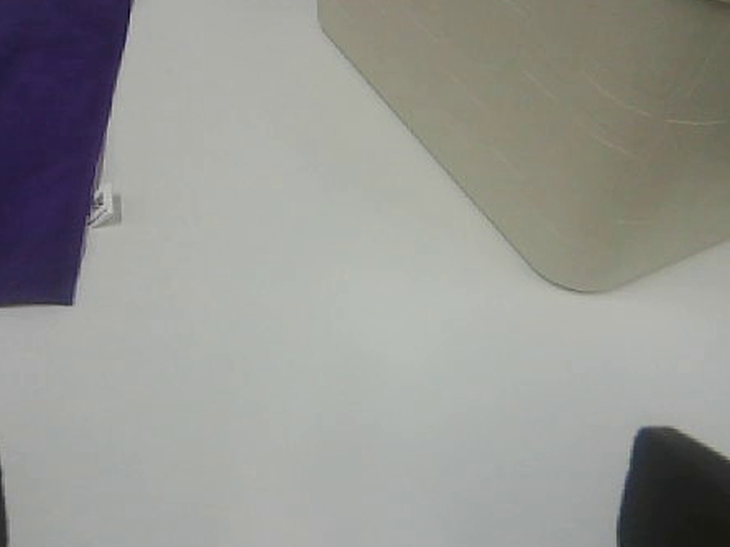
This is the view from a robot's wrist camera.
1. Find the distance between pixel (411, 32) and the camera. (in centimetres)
The camera is 46.4 centimetres from pixel (411, 32).
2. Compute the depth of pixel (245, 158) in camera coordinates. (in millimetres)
The camera is 487 millimetres from pixel (245, 158).
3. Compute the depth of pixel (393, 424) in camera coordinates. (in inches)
It's 15.1 inches away.
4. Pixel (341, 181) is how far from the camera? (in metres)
0.480 metres.
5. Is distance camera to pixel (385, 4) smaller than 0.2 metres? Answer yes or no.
no
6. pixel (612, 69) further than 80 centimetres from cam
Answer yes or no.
no
